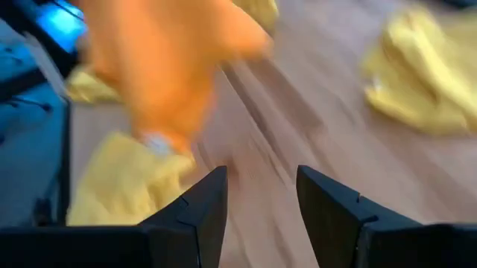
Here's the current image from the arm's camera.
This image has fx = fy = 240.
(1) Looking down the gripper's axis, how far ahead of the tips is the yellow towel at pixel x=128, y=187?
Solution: 16.5 centimeters
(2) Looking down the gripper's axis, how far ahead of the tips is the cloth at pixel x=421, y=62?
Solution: 25.8 centimeters
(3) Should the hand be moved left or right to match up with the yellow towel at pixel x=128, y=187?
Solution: left
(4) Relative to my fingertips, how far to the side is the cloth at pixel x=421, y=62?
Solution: right: 24.1 centimeters
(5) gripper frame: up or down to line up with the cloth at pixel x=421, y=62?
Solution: up
